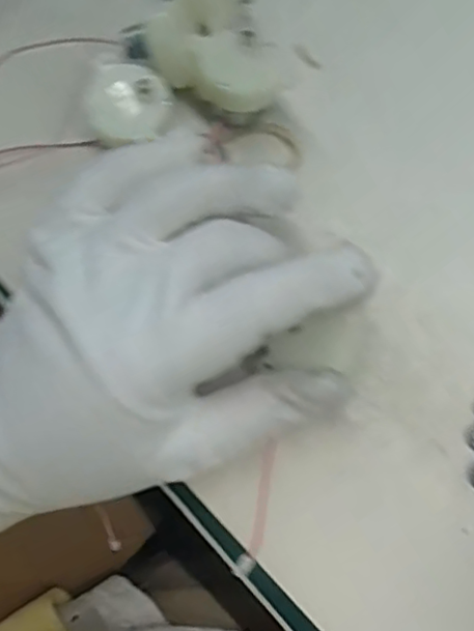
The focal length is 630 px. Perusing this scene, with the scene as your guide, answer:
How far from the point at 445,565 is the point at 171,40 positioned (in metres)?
0.22

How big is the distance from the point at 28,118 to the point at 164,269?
111 millimetres

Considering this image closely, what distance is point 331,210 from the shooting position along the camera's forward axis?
0.25m

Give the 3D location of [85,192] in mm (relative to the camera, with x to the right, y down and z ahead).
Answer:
(-49, -41, 222)

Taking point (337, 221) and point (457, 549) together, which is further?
point (337, 221)

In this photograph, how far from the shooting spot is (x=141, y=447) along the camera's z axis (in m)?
0.21

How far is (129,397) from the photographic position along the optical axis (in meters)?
0.20

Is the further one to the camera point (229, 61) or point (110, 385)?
point (229, 61)

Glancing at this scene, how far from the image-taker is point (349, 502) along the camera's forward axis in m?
0.23

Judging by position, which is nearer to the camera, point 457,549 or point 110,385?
point 110,385

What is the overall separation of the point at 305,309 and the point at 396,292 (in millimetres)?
56

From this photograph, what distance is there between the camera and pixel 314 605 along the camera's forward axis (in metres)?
0.23

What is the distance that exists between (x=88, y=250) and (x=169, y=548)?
0.864 feet

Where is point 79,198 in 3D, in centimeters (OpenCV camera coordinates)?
(-5.1, -3.9, 22.2)

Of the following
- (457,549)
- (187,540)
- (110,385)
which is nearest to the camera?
(110,385)

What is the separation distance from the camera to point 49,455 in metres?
0.21

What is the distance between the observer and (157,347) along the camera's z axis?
0.19m

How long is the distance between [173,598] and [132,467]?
22.8 centimetres

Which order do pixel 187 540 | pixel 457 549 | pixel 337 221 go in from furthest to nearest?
1. pixel 187 540
2. pixel 337 221
3. pixel 457 549

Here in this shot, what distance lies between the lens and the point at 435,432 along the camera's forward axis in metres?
0.23

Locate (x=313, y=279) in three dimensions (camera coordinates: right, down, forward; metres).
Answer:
(0.026, -0.012, 0.204)

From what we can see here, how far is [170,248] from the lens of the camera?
207mm

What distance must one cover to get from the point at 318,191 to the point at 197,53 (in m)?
0.07
